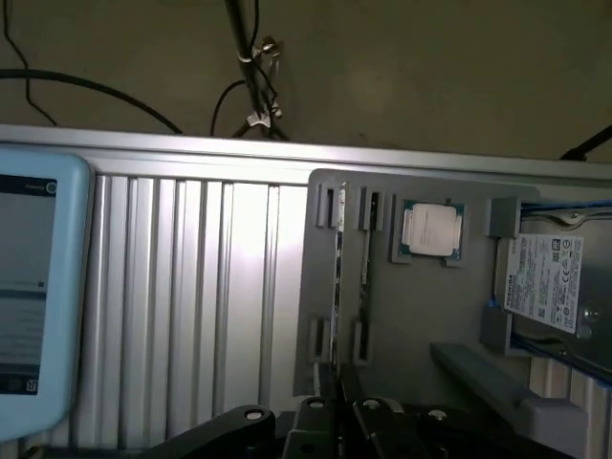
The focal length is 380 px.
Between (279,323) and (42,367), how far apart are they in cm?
18.3

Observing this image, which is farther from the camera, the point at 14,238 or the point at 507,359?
the point at 507,359

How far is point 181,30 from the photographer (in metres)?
1.18

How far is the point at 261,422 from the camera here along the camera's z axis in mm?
99

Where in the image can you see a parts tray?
[430, 316]

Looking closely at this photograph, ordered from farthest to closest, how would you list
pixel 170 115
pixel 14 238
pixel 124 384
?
1. pixel 170 115
2. pixel 124 384
3. pixel 14 238

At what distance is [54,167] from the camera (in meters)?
0.28

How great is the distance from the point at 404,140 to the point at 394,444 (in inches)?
48.61

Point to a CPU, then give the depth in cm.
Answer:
(430, 230), 31.1 cm

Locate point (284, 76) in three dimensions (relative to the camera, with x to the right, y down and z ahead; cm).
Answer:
(-6.6, -50.4, 119.7)

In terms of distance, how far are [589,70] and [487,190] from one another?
1340mm

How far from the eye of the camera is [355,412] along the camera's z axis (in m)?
0.11

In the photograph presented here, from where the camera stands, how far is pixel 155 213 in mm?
323

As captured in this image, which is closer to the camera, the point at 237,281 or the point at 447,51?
the point at 237,281

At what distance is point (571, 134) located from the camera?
126.0cm

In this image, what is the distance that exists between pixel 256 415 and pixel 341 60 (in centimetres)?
127.1

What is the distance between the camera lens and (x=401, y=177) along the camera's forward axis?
0.32 m

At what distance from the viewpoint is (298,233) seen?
328mm

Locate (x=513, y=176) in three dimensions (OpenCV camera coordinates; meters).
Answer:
(0.191, -0.053, 0.342)
